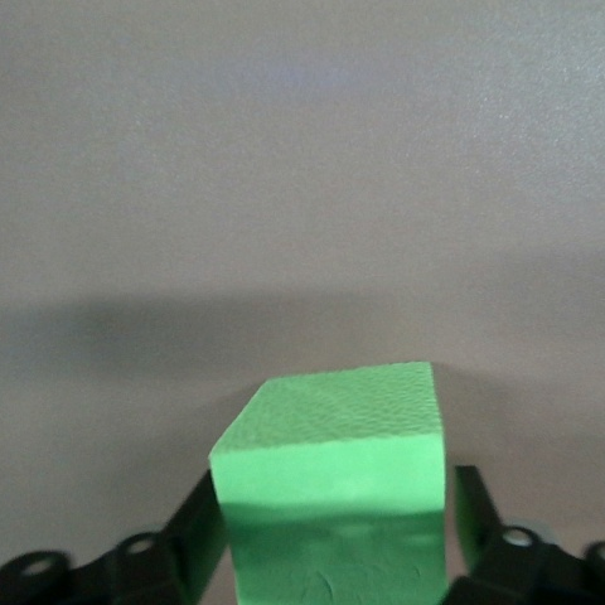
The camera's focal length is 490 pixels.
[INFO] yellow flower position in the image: no yellow flower in view
[INFO] green block visible: true
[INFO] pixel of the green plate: no green plate in view
